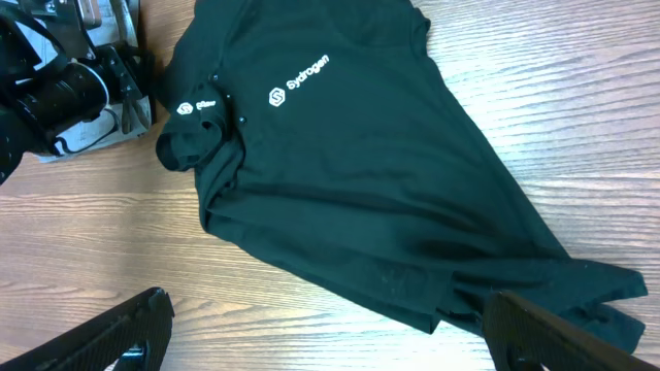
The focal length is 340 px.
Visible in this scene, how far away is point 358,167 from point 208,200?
203mm

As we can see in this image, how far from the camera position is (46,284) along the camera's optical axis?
59.8cm

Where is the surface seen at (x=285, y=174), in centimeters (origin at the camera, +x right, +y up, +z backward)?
(-5.4, 1.2, -43.5)

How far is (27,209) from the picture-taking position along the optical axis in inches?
24.11

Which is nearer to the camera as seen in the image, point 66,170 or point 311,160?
point 311,160

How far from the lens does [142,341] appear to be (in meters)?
0.081

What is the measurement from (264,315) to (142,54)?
396 mm

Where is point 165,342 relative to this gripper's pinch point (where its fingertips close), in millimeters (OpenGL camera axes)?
(-46, -10, 1)

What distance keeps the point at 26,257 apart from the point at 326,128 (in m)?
0.627

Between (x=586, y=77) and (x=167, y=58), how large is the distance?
21.07 inches

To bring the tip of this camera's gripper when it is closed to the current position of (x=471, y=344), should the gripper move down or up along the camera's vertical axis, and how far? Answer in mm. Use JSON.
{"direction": "down", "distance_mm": 143}

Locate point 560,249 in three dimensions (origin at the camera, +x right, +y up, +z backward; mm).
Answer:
(237, -67, -336)

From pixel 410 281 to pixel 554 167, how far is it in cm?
19.1

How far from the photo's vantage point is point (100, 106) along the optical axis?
0.383 meters

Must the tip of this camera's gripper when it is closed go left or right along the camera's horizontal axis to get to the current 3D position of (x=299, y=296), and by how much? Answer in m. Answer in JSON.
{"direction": "left", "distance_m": 0.036}

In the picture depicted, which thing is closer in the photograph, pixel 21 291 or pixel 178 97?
pixel 178 97

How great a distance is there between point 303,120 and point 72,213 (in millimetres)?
455

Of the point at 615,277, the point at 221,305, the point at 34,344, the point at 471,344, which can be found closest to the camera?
the point at 615,277

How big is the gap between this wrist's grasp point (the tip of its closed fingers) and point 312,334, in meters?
0.371

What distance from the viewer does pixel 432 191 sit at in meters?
0.378

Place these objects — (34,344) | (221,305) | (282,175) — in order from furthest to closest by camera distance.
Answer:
(34,344), (221,305), (282,175)

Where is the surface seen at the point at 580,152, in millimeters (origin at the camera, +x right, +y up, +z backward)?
(254, 32, -333)

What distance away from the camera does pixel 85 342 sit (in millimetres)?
63

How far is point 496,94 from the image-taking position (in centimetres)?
35.8

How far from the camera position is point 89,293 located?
563mm

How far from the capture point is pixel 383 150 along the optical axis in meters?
0.395

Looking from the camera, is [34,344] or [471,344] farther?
[34,344]
